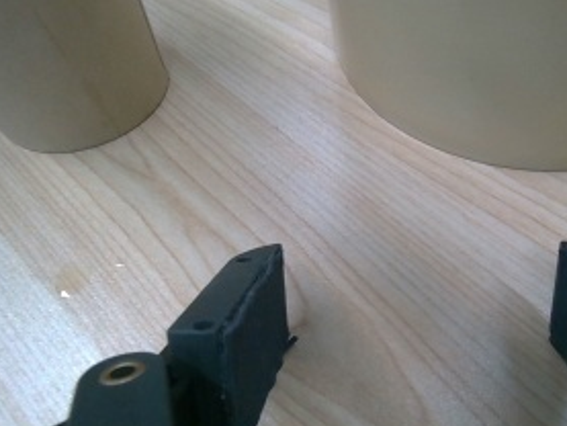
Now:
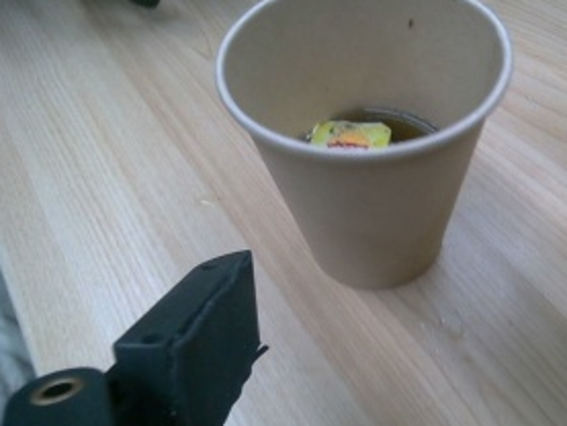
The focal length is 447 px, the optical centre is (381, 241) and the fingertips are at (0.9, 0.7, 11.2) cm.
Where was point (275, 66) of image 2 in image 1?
out of view
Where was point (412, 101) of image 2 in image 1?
out of view
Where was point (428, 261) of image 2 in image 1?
[144, 113]
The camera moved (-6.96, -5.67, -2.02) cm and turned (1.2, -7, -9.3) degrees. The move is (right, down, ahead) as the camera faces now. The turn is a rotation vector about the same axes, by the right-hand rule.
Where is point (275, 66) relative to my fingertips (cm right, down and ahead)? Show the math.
Match in image 1: out of view, so can't triangulate
Depth by eye ≈ 13.0 cm
Right of the camera = (x - centre x) · depth / focal length = (275 - 381) · 13.0 / 447 = -3.1 cm
Down from the camera = (y - centre y) · depth / focal length = (66 - 241) · 13.0 / 447 = -5.1 cm
Offset = (right, down, depth) - fingertips = (-3.1, -5.1, 13.0) - (0.9, 0.7, 11.2) = (-4.0, -5.8, 1.8) cm
Between the fingers? no
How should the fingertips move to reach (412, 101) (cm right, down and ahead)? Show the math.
Match in image 1: out of view, so can't triangulate
Depth by eye ≈ 15.5 cm
Right of the camera = (x - centre x) · depth / focal length = (412 - 381) · 15.5 / 447 = 1.1 cm
Down from the camera = (y - centre y) · depth / focal length = (101 - 241) · 15.5 / 447 = -4.9 cm
Offset = (right, down, depth) - fingertips = (1.1, -4.9, 15.5) - (0.9, 0.7, 11.2) = (0.2, -5.6, 4.3) cm
Between the fingers? no
